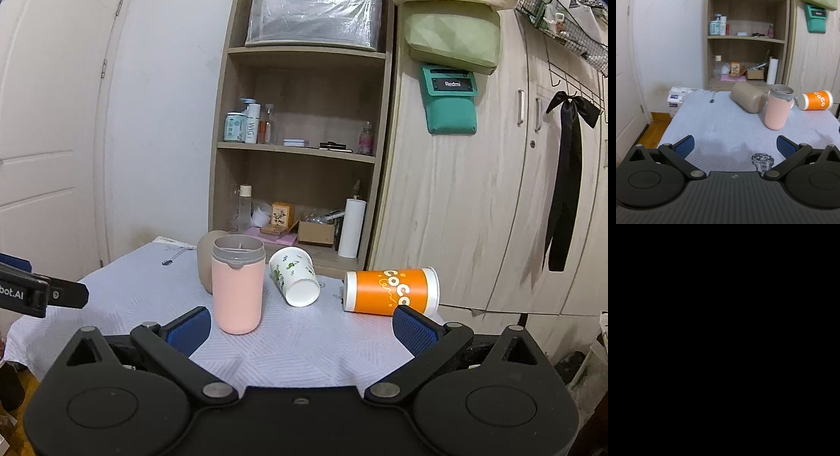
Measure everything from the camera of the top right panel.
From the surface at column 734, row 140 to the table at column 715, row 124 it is 8 centimeters.
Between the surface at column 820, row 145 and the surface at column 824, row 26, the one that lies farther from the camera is the surface at column 824, row 26.
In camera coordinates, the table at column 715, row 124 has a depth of 36 centimeters.
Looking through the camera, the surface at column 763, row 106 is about 40 centimeters away.
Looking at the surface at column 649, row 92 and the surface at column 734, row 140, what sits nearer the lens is the surface at column 734, row 140.
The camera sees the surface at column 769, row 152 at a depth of 28 centimeters.
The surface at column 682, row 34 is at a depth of 96 centimeters.
